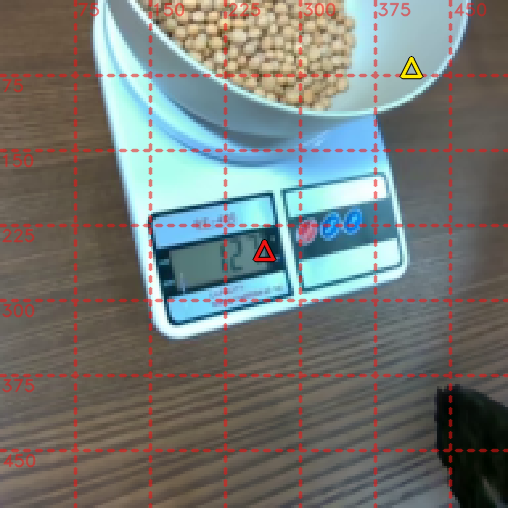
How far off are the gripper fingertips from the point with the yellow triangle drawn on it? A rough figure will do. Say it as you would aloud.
Seven inches.

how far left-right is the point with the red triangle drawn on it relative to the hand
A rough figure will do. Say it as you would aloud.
Right: one inch.

